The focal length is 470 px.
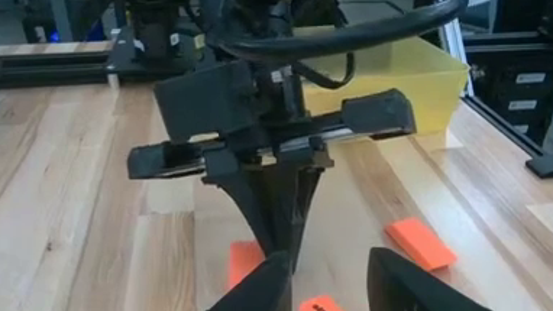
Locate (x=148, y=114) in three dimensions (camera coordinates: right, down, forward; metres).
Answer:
(-0.143, -0.044, 0.533)

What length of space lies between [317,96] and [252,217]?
177mm

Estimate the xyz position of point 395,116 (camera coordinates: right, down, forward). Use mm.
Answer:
(64, -21, 251)

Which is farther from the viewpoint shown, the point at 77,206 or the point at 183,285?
the point at 77,206

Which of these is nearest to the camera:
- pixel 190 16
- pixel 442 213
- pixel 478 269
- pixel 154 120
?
pixel 478 269

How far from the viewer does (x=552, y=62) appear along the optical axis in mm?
688

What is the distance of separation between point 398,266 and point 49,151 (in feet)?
1.448

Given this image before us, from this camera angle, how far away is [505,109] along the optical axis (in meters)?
0.710

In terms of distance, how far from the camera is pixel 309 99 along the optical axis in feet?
1.419

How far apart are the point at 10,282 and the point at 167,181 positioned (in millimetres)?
146

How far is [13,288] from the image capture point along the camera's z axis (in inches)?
11.83

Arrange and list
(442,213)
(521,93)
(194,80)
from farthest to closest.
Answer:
(521,93) → (442,213) → (194,80)

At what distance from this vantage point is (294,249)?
293 mm

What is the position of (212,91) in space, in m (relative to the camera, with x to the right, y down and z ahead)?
(-0.032, -0.031, 0.235)

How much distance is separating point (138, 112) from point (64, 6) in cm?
146.7

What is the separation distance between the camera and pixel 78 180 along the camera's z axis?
1.360 feet

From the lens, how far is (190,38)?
647 millimetres

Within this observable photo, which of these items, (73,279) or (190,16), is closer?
(73,279)

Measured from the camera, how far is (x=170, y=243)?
33.8cm

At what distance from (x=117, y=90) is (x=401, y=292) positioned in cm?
56.6

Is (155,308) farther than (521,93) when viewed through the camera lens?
No

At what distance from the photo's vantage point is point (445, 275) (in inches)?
12.06

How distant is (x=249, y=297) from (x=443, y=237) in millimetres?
295
